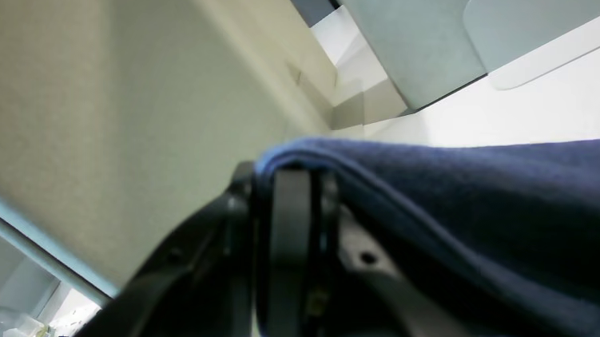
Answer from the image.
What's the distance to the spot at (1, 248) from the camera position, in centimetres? 102 cm
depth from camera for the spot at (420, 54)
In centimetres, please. 56 cm
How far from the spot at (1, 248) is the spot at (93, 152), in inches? 38 in
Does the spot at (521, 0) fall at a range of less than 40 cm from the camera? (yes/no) No
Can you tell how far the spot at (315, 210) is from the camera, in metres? 0.10 m
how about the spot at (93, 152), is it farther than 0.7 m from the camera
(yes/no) No
